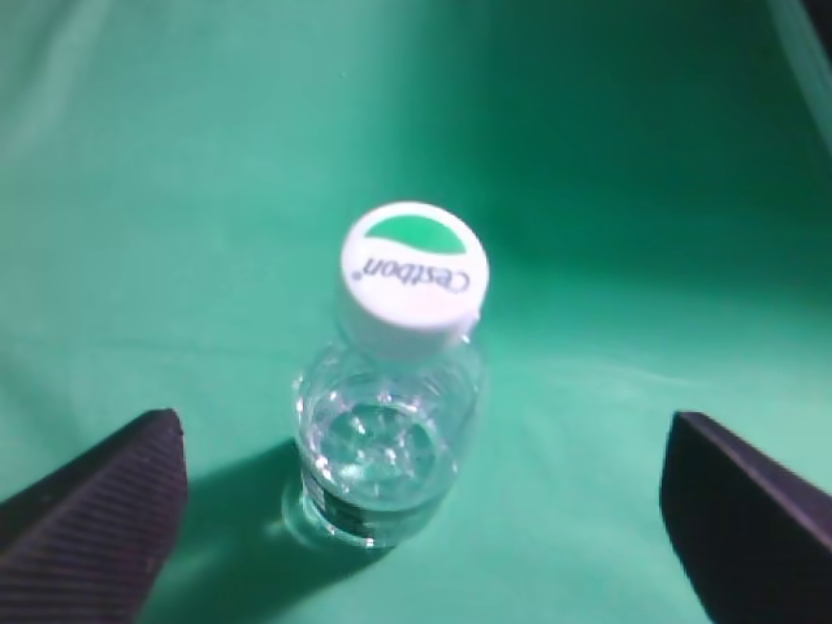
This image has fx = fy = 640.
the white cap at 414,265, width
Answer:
Just about 2.9 centimetres.
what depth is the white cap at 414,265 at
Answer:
Looks like 12.6 centimetres.
